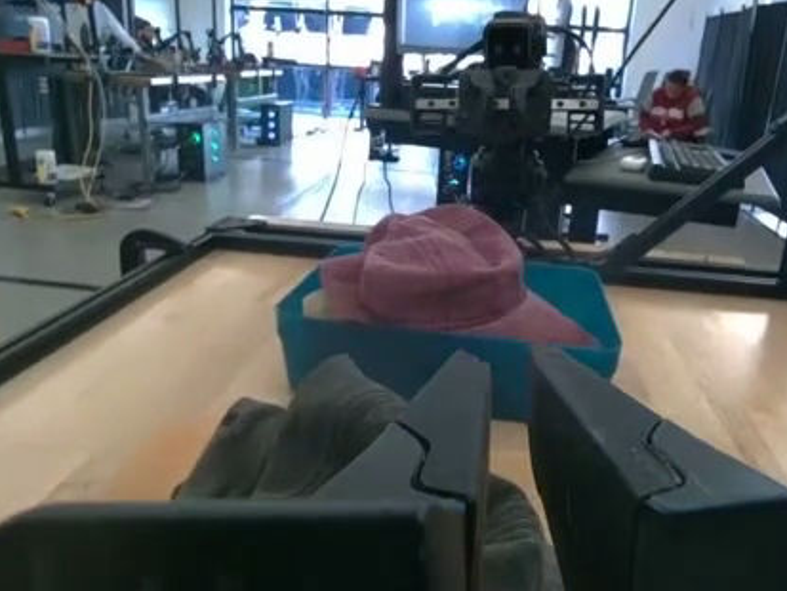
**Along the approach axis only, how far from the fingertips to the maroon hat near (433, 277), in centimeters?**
30.0 centimeters

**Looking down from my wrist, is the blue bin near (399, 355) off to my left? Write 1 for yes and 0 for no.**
1

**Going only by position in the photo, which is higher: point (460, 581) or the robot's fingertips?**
the robot's fingertips

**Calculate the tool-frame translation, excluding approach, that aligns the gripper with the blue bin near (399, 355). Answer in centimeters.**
4.4 centimeters to the left and 16.1 centimeters down

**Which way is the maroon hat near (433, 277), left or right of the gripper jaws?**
left

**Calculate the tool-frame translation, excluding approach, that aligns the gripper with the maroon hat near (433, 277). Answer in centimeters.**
1.9 centimeters to the left and 10.5 centimeters down

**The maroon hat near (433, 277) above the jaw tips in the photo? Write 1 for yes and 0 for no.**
1

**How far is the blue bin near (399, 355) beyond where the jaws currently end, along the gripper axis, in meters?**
0.291 meters

